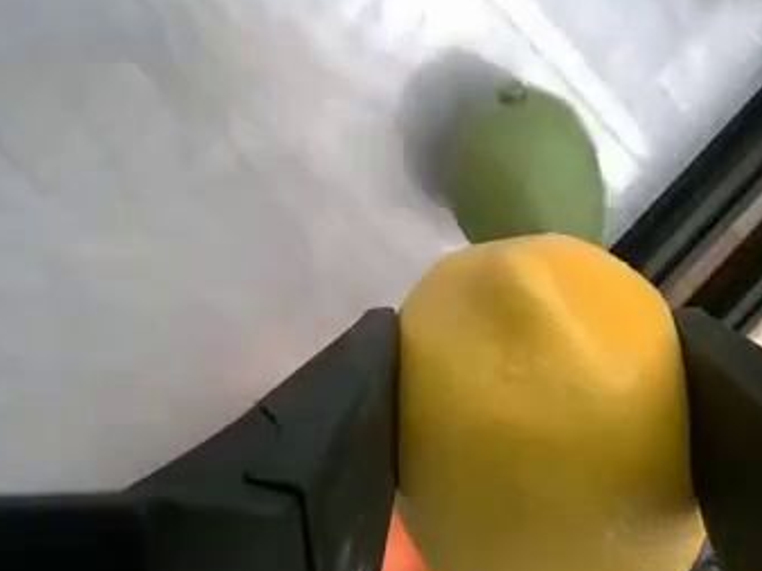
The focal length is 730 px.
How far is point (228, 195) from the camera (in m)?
0.209
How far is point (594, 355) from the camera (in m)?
0.089
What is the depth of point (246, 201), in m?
0.213
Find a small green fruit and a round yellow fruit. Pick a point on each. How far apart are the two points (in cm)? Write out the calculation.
Small green fruit: pixel (526, 179), depth ≈ 20.1 cm
Round yellow fruit: pixel (544, 484), depth ≈ 8.7 cm
Offset across the image ≈ 4.3 cm
Depth offset = 20.1 - 8.7 = 11.4 cm
Total distance = sqrt(offset across the image^2 + depth offset^2) = sqrt(4.3^2 + 11.4^2) = 12.2 cm
